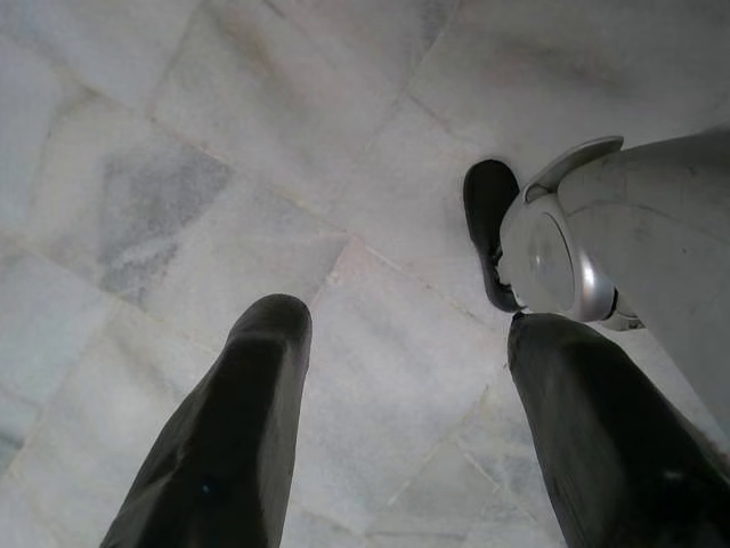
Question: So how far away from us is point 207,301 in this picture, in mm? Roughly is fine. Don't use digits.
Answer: Six hundred fifty-three millimetres.

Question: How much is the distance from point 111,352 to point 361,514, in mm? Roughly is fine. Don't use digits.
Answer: Four hundred thirty-nine millimetres.

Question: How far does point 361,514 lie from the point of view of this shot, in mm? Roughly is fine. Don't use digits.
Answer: Six hundred eighty-three millimetres.

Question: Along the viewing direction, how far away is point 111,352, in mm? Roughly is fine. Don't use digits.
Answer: Six hundred eighty-two millimetres.

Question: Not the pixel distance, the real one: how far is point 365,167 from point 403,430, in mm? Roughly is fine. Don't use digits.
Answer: Three hundred sixty-seven millimetres.

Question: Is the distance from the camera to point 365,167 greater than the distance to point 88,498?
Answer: No.

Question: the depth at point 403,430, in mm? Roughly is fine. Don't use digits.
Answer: Six hundred fifty-six millimetres.

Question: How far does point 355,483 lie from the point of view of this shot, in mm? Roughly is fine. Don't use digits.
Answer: Six hundred seventy-seven millimetres.

